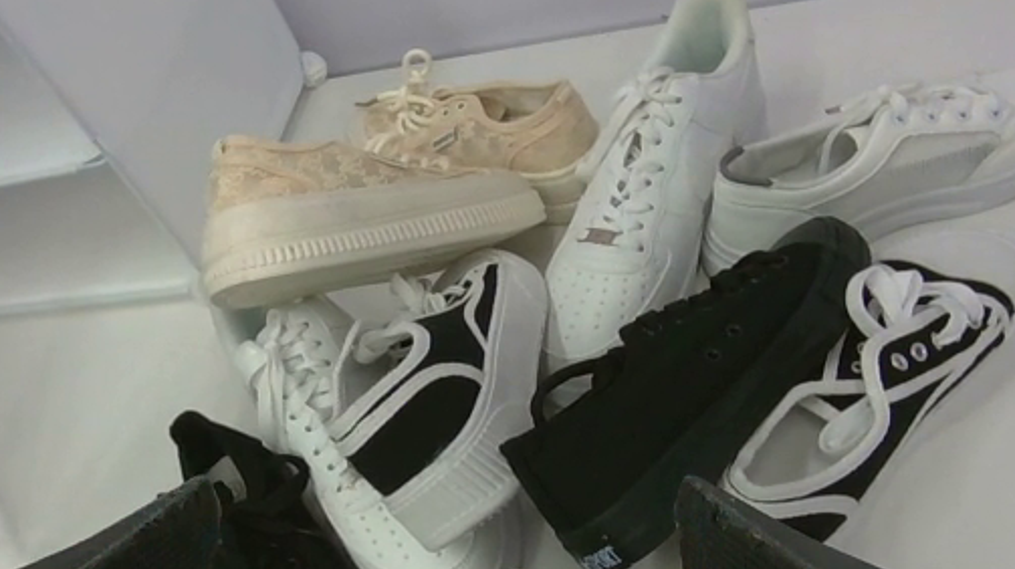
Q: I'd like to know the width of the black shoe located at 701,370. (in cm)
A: 7.5 centimetres or so.
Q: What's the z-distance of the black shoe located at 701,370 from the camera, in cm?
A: Looks like 35.7 centimetres.
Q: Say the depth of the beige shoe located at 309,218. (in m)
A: 0.423 metres.
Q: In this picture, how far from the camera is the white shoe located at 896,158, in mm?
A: Roughly 438 millimetres from the viewpoint.
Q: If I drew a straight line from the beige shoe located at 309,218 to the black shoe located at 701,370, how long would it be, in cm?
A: Roughly 21.7 centimetres.
